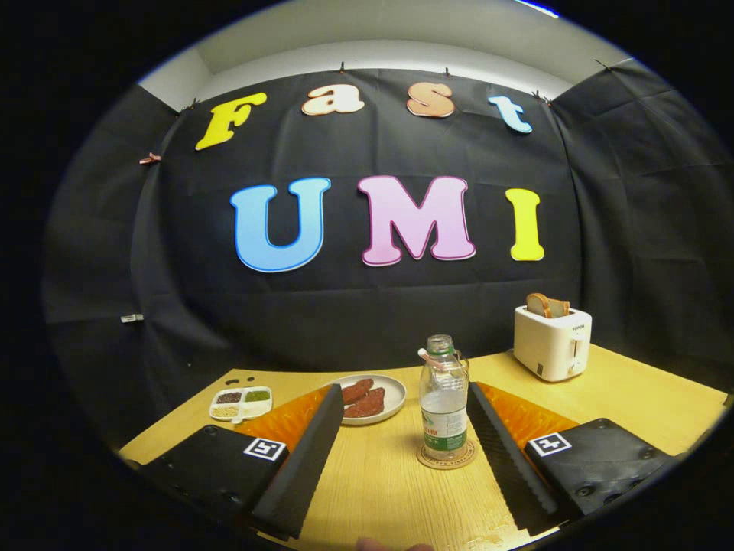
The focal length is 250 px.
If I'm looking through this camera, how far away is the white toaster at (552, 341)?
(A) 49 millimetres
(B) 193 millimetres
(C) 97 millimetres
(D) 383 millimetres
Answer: D
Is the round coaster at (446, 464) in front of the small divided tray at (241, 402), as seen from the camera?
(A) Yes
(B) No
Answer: A
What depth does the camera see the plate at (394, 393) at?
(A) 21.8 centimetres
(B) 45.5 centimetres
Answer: B
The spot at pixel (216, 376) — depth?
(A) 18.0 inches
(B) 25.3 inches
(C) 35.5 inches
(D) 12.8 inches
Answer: B
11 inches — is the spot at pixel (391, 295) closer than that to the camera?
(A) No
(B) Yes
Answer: A
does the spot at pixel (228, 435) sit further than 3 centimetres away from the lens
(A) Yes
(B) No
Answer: A
